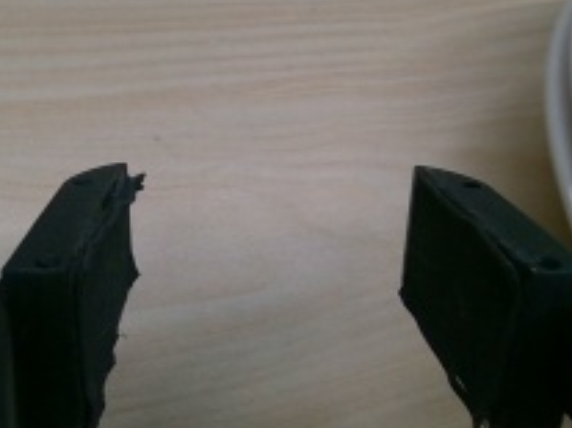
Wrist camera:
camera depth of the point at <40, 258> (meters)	0.071
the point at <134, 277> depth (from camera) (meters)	0.097
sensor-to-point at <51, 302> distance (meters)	0.070
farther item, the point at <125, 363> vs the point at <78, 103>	point at <78, 103>
